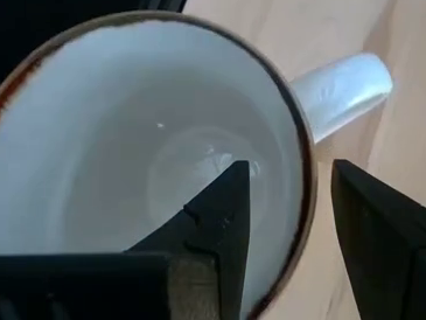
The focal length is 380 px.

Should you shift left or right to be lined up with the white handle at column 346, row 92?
Right.

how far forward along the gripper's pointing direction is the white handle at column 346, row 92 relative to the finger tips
Approximately 2.2 cm.

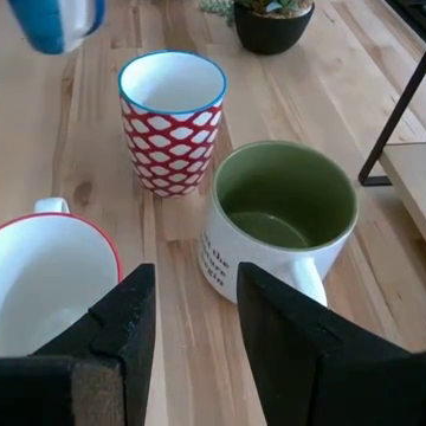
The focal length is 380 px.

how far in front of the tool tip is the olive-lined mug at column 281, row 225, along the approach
Approximately 21.0 cm.

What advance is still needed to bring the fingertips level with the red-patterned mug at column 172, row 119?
Approximately 18.4 cm.

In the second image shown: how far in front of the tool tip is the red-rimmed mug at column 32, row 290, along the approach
Approximately 12.0 cm.

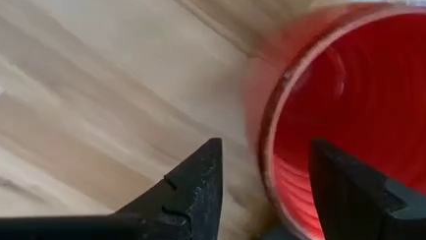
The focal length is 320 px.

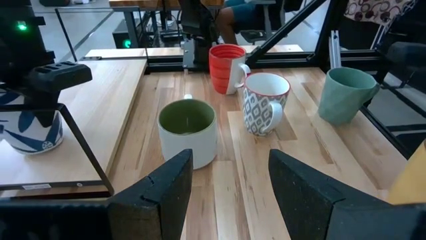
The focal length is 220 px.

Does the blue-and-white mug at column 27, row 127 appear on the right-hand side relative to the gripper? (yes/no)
No.

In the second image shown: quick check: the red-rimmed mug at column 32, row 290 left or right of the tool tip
Left.

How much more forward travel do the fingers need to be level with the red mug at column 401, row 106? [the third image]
Approximately 4.3 cm.

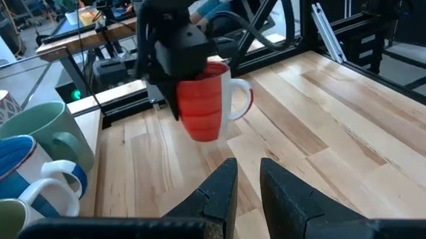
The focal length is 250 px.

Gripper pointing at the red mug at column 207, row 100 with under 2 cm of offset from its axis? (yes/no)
No.

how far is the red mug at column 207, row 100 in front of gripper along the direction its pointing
Approximately 21.8 cm.

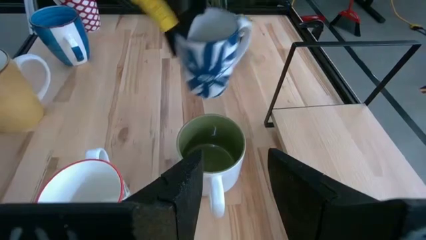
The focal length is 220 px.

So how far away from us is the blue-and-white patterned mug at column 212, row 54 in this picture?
Approximately 26.3 cm.

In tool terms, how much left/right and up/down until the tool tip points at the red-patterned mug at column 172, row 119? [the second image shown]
0.4 cm to the left, then 2.4 cm up.

